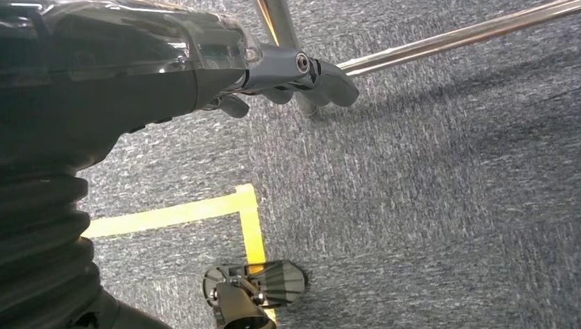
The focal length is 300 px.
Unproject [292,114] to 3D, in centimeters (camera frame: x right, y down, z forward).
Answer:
(0.3, -9.8, 59.0)

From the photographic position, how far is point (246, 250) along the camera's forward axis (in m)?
0.568

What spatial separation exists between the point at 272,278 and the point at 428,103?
0.435 m

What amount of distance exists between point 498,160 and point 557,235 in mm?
158

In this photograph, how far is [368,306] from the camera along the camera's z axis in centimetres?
53.0

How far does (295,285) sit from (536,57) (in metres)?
0.610

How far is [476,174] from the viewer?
535 millimetres

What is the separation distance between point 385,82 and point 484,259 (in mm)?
365

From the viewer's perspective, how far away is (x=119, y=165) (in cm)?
63.0

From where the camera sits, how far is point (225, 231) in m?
0.578

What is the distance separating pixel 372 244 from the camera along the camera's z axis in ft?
1.778

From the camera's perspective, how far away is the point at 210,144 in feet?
1.988

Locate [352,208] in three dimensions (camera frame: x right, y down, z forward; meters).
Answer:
(0.115, 0.082, 0.554)

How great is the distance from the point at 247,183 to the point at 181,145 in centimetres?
16.3

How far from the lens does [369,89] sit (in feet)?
1.882

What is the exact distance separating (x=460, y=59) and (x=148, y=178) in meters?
0.658

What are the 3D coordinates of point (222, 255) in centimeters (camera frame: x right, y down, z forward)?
(-13.2, 17.5, 57.3)

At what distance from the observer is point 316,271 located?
1.800ft
